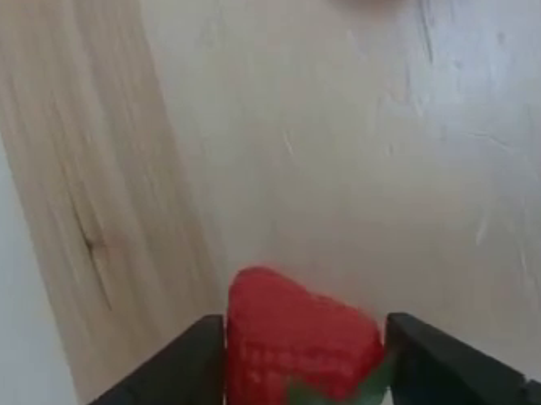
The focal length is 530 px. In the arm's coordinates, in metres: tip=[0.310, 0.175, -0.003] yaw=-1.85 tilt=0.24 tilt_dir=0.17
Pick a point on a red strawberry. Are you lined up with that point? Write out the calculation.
Red strawberry: at (295, 350)
Spot straight below the gripper: (307, 332)
Offset right in the image: about -0.002 m
Offset up in the image: about 0.000 m
Image right, in the arm's axes = (cos(yaw), sin(yaw)) = (cos(-1.85), sin(-1.85)) = (-0.276, -0.961)
Image up, in the arm's axes = (-sin(yaw), cos(yaw)) = (0.961, -0.276)
Move = offset right * image right + offset up * image up = -0.002 * (-0.276, -0.961) + 0.000 * (0.961, -0.276) = (0.001, 0.002) m
Target = tip + move = (0.310, 0.175) + (0.001, 0.002) = (0.311, 0.177) m
Length of the move = sqrt(0.001^2 + 0.002^2) = 0.002 m
Lined up (within 0.02 m)? 0.002 < 0.02, so yes
